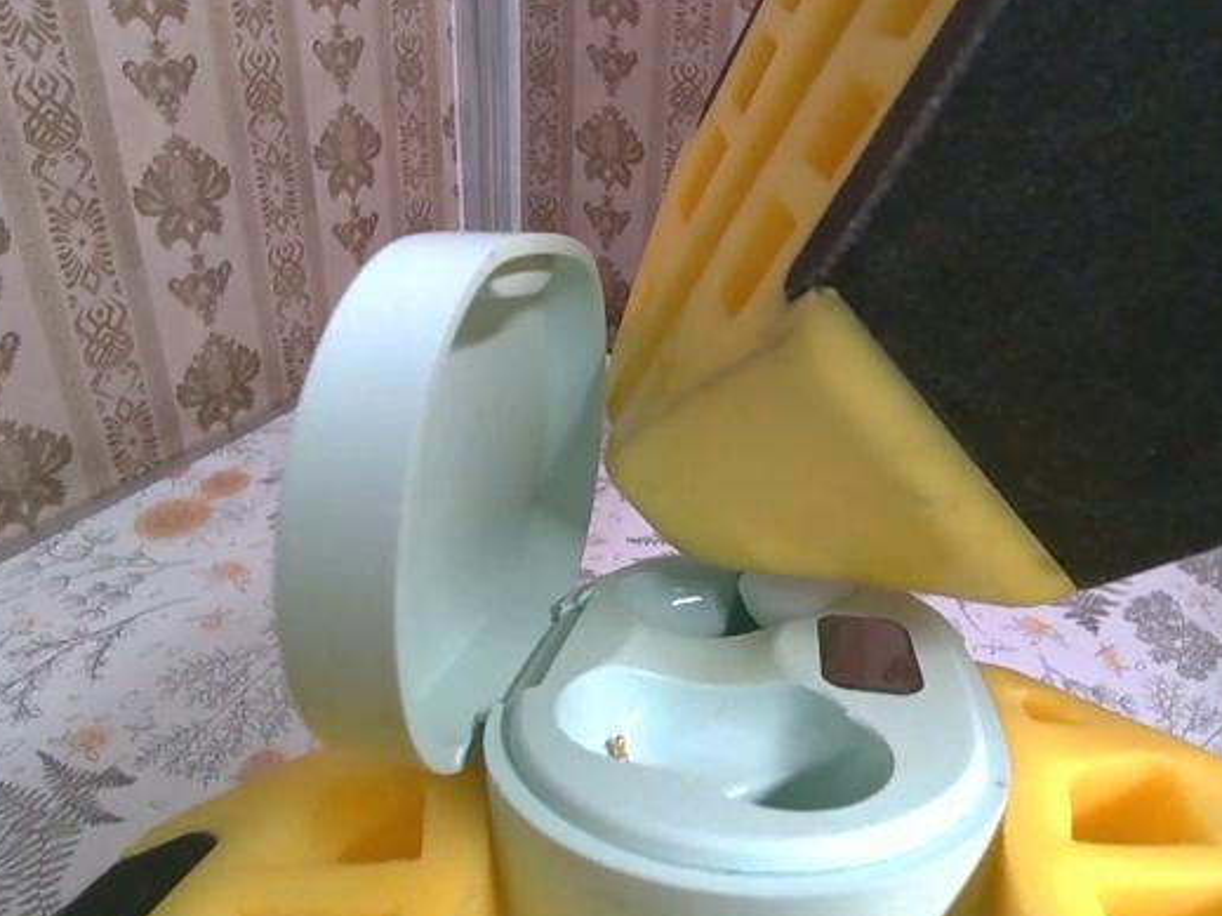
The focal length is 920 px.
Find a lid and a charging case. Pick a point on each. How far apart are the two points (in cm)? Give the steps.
Lid: pixel (439, 608), depth ≈ 7.5 cm
Charging case: pixel (735, 761), depth ≈ 7.1 cm
Difference in the image plane ≈ 2.7 cm
Depth difference = 7.5 - 7.1 = 0.4 cm
Straight-line distance = sqrt(difference in the image plane^2 + depth difference^2) = sqrt(2.7^2 + 0.4^2) = 2.7 cm
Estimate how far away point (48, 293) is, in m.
0.524
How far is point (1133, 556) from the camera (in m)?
0.070
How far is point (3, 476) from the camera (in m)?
0.527
